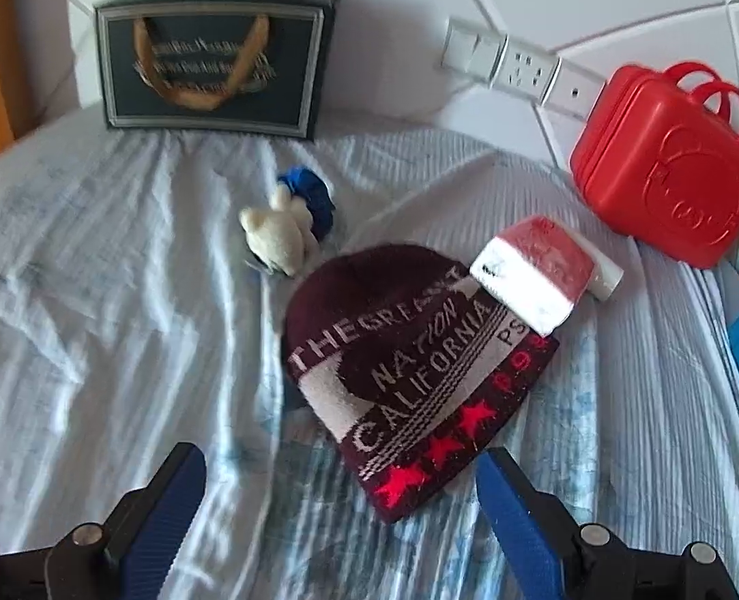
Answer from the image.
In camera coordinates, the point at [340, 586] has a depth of 18.9 centimetres.
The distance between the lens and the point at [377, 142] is 49.7 centimetres.
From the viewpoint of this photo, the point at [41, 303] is 25.5 centimetres away.
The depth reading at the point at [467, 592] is 19.8 centimetres.
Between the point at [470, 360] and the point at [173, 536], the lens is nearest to the point at [173, 536].
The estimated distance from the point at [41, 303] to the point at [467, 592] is 36.6 centimetres.
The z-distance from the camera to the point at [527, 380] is 29.1 centimetres.
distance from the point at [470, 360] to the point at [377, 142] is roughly 32.0 centimetres
